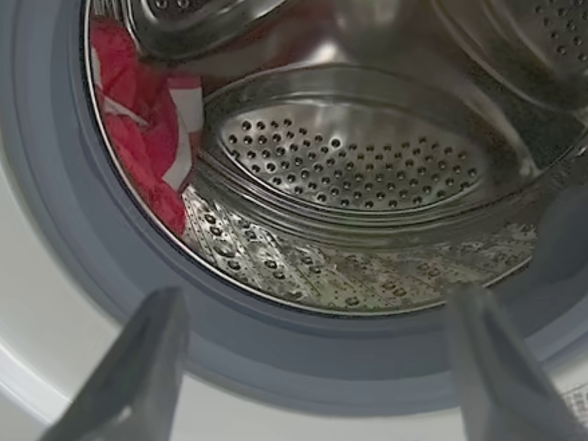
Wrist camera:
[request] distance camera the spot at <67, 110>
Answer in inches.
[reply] Approximately 14.4 in.
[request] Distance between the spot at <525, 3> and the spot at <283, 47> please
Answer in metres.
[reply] The distance is about 0.238 m.
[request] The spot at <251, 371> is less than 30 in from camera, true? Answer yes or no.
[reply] yes
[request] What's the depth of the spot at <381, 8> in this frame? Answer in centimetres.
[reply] 65.5 cm or so.
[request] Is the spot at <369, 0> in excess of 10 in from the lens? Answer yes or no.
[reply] yes
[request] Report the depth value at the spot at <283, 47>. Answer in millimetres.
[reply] Looks like 687 mm.
